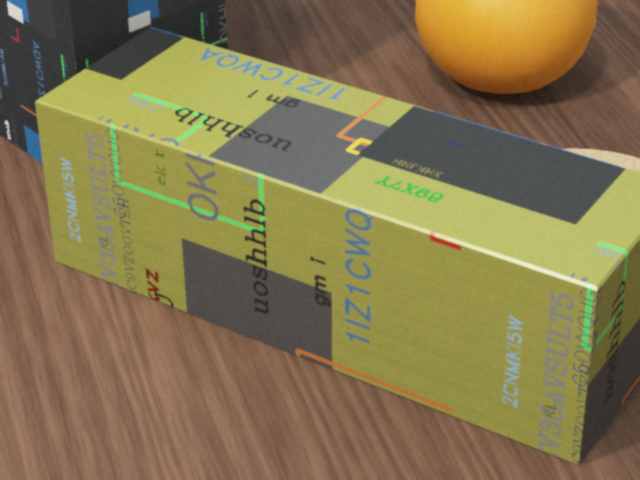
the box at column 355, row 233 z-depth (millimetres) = 506
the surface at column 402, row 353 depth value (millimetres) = 521
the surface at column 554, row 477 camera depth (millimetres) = 500
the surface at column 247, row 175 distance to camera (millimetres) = 520
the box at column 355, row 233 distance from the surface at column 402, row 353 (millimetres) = 44
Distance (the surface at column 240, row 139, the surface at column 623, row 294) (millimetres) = 136
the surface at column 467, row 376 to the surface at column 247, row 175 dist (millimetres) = 95
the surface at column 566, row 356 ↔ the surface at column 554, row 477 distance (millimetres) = 42
